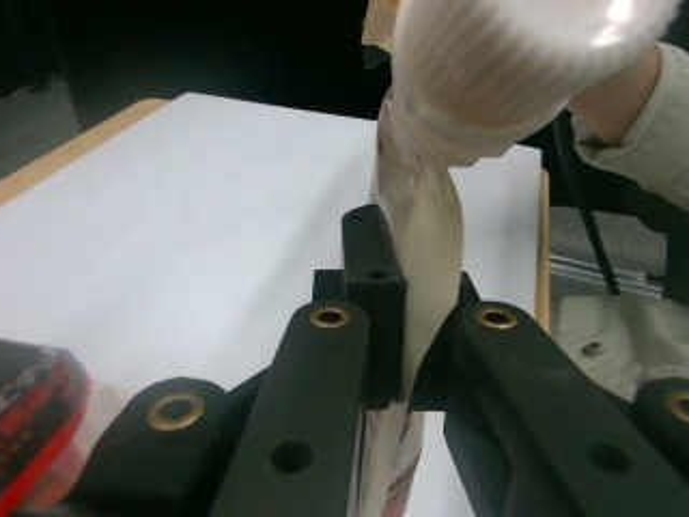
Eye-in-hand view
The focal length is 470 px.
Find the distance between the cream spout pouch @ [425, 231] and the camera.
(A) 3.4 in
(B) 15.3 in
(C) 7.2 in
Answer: (A) 3.4 in
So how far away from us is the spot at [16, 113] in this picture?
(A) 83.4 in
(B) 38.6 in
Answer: (A) 83.4 in
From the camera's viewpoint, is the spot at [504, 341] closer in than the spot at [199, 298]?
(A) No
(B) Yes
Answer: (B) Yes
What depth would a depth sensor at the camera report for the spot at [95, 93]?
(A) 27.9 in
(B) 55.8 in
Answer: (B) 55.8 in
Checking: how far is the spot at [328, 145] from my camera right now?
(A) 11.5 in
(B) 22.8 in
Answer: (B) 22.8 in
